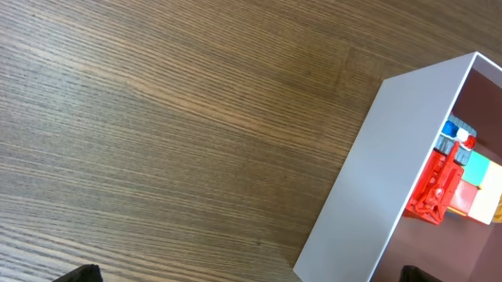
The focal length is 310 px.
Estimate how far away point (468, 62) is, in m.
0.187
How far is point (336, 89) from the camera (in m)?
0.268
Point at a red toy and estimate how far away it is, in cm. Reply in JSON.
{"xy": [443, 172], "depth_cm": 21.5}
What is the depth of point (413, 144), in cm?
20.1
